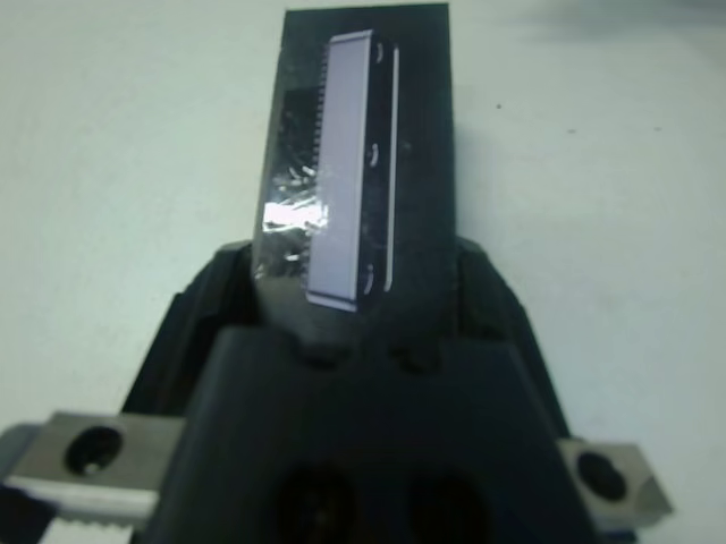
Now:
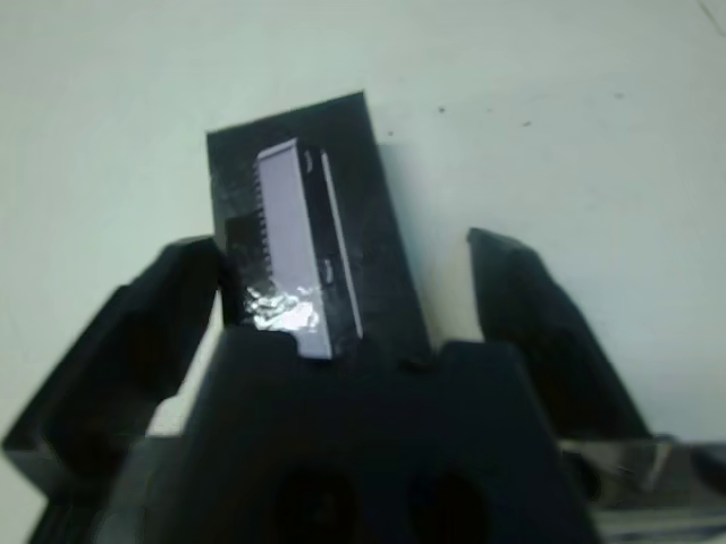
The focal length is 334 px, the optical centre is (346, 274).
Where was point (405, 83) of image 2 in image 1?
[486, 80]
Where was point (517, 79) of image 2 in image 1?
[587, 101]
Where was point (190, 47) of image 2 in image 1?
hidden
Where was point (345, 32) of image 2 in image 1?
hidden
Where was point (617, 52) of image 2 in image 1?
[679, 104]
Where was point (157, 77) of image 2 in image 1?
[269, 30]
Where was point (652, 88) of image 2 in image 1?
[708, 138]
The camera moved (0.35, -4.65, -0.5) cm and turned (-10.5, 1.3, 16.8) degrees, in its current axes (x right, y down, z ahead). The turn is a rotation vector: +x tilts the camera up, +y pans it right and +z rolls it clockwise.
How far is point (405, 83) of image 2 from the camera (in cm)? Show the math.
In image 1: (486, 80)
Lens distortion: small
Corrected for the turn = (486, 80) rotated by (10.5, -1.3, -16.8) degrees = (417, -48)
Shift in y = -48 - 83 = -131 px
Pixels from centre = -48 - 274 = -322 px
Depth = (focal length * move down - pixels from centre * move ahead) / shift = (334 * (-4.65) - (-322) * (-0.5)) / (-131) = (-1553.1 - 161) / (-131) = -1714.1 / (-131) = 13.1 cm
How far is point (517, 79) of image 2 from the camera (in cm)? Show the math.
In image 1: (587, 101)
Lens distortion: small
Corrected for the turn = (587, 101) rotated by (10.5, -1.3, -16.8) degrees = (532, -55)
Shift in y = -55 - 79 = -134 px
Pixels from centre = -55 - 274 = -329 px
Depth = (focal length * move down - pixels from centre * move ahead) / shift = (334 * (-4.65) - (-329) * (-0.5)) / (-134) = (-1553.1 - 164.5) / (-134) = -1717.6 / (-134) = 12.8 cm
